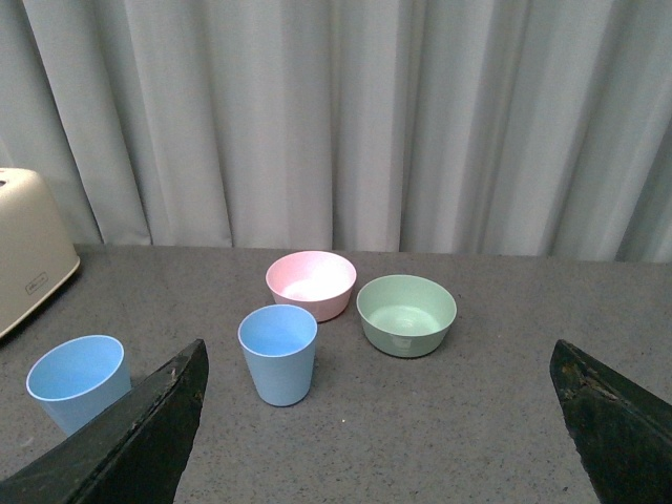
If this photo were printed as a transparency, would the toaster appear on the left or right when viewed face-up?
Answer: Left.
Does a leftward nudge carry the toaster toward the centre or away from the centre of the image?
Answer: Away from the centre.
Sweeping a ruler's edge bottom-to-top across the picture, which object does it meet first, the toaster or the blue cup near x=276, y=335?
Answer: The blue cup.
